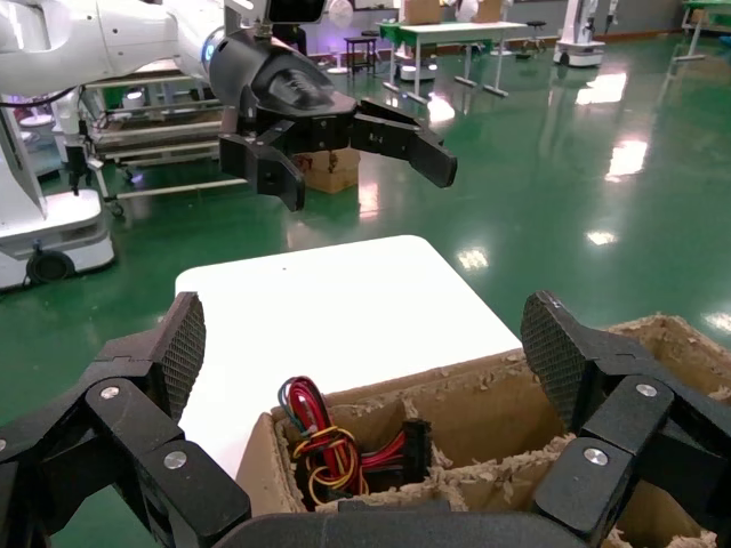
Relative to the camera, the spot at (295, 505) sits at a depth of 0.32 meters.
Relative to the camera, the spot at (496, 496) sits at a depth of 0.37 meters.
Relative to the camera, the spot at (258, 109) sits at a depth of 0.35 meters.
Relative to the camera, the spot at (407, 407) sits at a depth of 0.40 meters.
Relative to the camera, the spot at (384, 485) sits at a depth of 0.38 meters.
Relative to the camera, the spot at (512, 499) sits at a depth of 0.38 meters.
